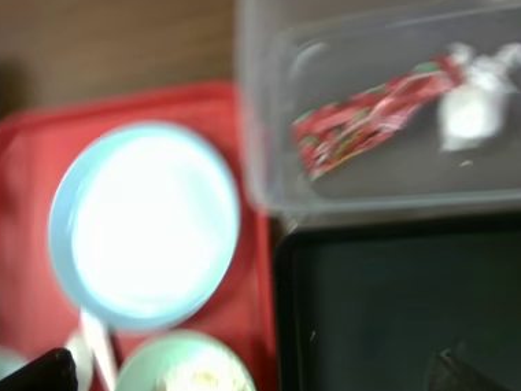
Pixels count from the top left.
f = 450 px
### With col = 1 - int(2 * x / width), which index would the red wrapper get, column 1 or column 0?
column 0

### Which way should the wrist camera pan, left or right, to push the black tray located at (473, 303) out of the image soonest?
left

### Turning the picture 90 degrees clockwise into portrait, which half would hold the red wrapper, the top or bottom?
bottom

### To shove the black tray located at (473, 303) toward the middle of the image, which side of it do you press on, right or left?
right

